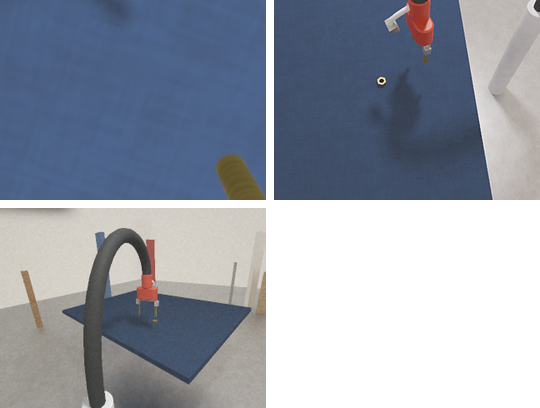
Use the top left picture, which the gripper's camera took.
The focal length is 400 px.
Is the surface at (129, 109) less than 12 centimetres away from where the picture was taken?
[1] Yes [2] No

2

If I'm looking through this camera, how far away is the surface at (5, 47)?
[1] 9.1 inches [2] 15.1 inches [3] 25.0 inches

1

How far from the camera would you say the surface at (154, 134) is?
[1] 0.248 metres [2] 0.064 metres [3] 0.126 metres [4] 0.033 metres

1

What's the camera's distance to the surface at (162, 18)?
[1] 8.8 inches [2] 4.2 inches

1

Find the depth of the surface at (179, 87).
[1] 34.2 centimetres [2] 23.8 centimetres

2

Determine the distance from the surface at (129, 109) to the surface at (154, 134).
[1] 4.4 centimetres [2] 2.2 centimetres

2

